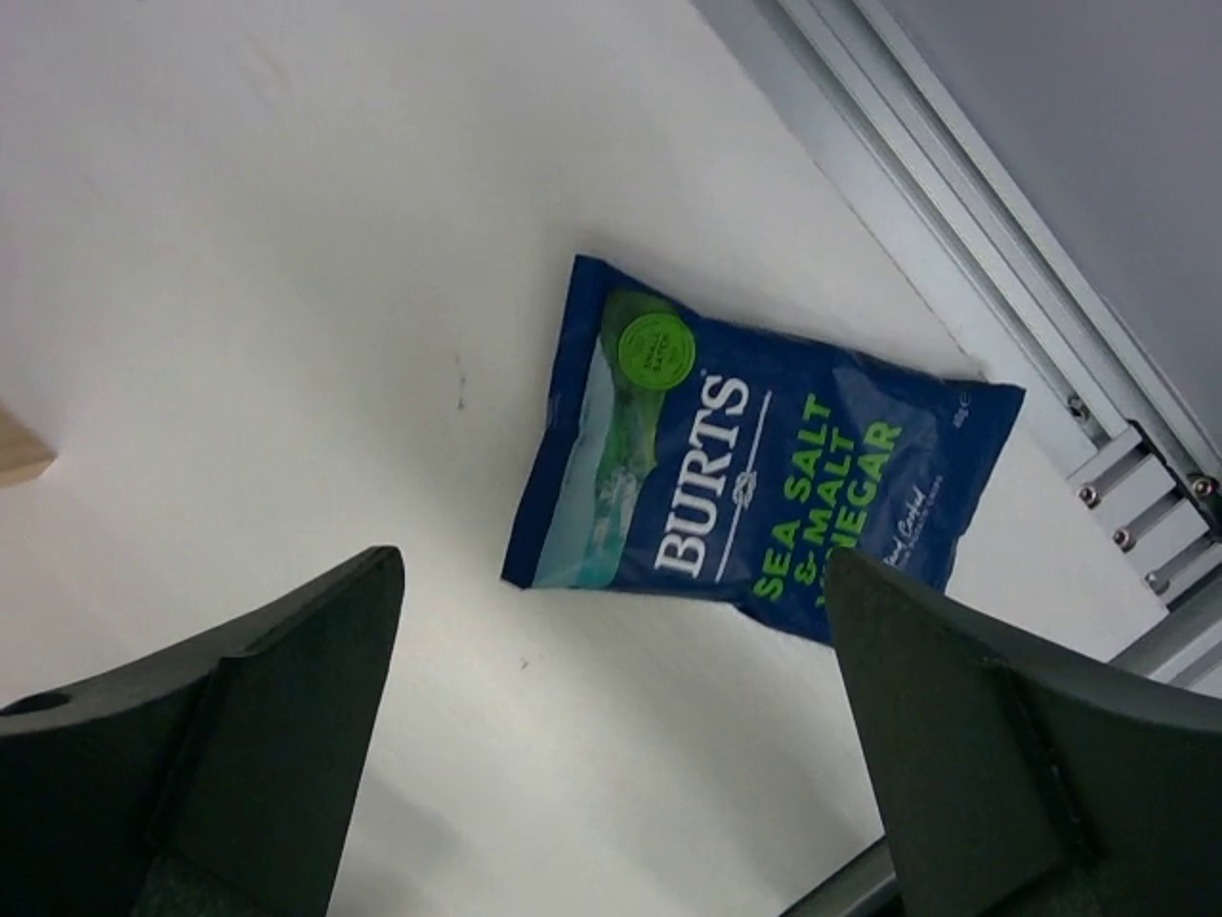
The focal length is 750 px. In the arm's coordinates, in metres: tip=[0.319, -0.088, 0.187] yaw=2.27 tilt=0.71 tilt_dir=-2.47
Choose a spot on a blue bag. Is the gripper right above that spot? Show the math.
Blue bag: pixel (718, 453)
Going straight down, the gripper lands at: (607, 456)
Offset right in the image ≈ 0.044 m
Offset up in the image ≈ 0.001 m
Image right, in the arm's axes = (cos(yaw), sin(yaw)) = (cos(2.27), sin(2.27)) = (-0.644, 0.765)
Image up, in the arm's axes = (-sin(yaw), cos(yaw)) = (-0.765, -0.644)
Move = offset right × image right + offset up × image up = 0.044 × (-0.644, 0.765) + 0.001 × (-0.765, -0.644) = (-0.029, 0.033) m
Goal = tip + move = (0.319, -0.088) + (-0.029, 0.033) = (0.290, -0.055) m
Length of the move = √((-0.029)² + 0.033²) = 0.044 m
Lined up (within 0.02 m)? 0.044 ≥ 0.02, so no
